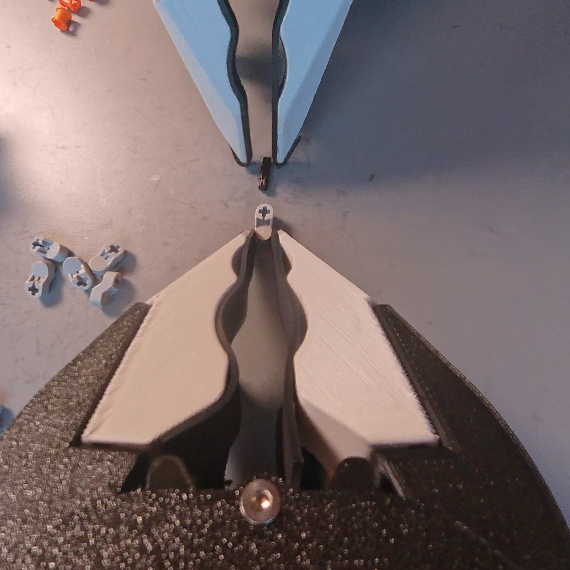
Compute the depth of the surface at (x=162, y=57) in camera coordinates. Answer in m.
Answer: Around 0.173 meters.
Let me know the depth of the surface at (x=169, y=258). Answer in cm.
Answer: The camera is 15.3 centimeters from the surface at (x=169, y=258).
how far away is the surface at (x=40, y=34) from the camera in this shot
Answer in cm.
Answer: I'd estimate 17.6 centimeters.
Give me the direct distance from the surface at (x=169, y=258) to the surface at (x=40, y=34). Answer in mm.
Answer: I'd say 144 millimeters.
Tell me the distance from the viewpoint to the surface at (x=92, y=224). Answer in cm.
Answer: About 15.6 centimeters.
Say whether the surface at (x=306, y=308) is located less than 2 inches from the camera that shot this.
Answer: no
